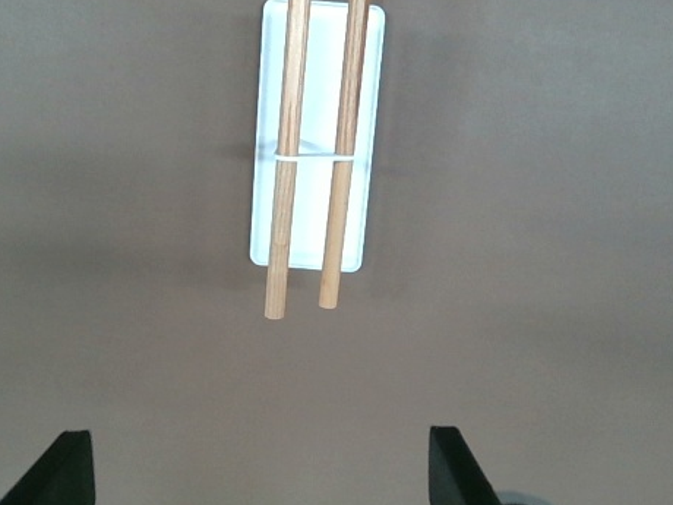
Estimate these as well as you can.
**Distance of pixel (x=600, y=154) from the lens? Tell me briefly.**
Its depth is about 52.6cm.

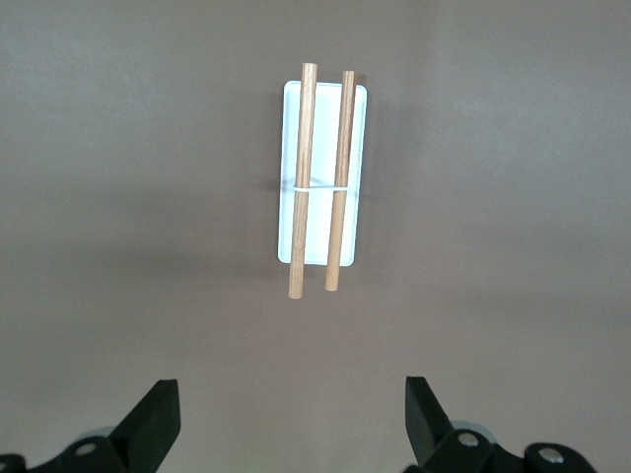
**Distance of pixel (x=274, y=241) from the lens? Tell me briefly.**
Its depth is about 53.2cm.

